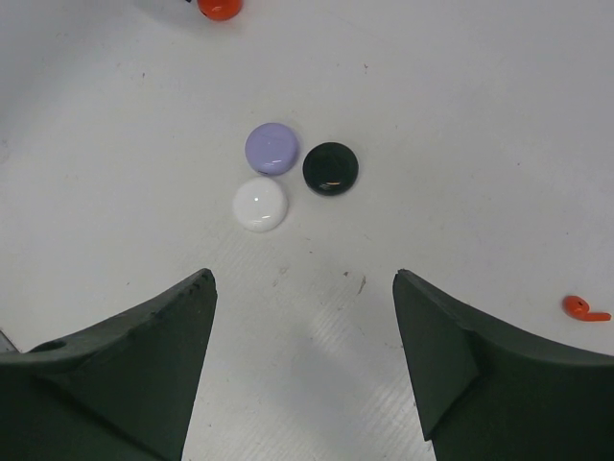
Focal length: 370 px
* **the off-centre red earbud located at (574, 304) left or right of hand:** right
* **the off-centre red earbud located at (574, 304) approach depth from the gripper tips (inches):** 2.2
